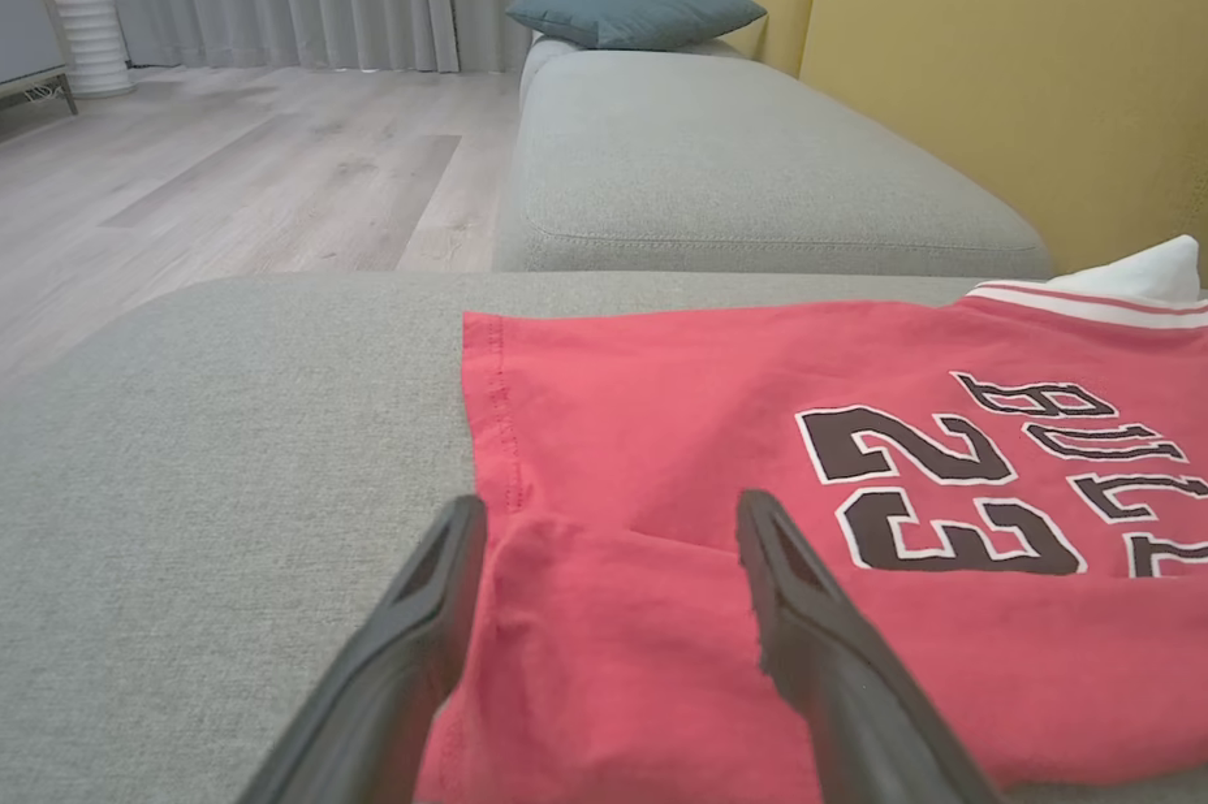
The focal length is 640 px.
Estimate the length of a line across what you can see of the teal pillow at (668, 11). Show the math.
True size ≈ 65.7 cm
Endpoints: (507, 11), (764, 11)
Apparent size = 764 − 507 = 257 px
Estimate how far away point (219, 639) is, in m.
0.187
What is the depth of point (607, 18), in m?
1.416
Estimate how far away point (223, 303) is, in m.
0.375
